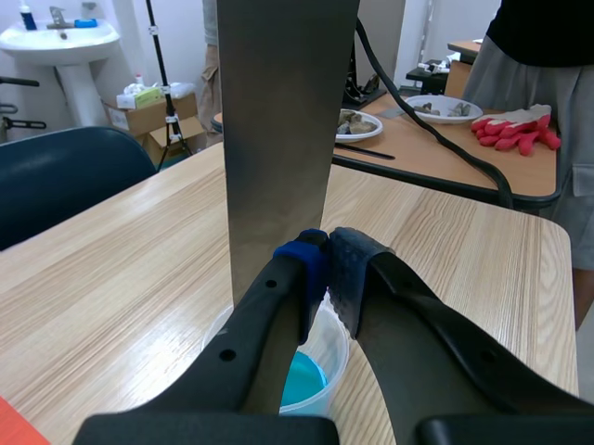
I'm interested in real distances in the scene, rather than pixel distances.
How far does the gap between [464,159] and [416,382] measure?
653 mm

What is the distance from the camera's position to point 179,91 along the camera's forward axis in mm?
2125

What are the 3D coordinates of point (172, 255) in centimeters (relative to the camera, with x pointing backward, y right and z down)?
(-43.9, -15.3, 3.1)

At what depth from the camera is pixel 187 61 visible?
233.8 centimetres

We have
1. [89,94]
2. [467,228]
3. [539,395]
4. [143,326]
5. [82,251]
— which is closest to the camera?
[539,395]

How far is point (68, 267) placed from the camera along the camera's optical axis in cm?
42.0

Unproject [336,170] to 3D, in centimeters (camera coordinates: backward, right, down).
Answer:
(-62.6, 6.3, -10.2)

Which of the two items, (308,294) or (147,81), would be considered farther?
(147,81)

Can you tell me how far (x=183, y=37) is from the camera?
2.257 meters

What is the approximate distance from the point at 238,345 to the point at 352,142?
0.670m

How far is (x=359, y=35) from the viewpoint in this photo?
878 millimetres

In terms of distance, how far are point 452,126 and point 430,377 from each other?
0.824 m

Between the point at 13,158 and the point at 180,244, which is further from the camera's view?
the point at 13,158

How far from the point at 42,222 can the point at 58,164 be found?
0.090 m

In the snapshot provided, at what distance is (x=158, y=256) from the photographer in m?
0.438

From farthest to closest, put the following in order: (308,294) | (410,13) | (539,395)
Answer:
(410,13) → (308,294) → (539,395)

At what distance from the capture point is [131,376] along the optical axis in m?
0.308

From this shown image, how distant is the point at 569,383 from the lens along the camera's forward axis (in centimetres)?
30.6

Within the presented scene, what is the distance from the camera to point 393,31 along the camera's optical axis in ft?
8.325

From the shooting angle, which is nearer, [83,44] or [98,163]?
[98,163]

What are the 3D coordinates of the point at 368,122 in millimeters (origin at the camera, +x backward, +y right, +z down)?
(-738, 139, -217)

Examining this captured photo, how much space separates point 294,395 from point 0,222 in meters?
0.472

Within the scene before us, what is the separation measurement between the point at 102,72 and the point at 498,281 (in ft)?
8.032
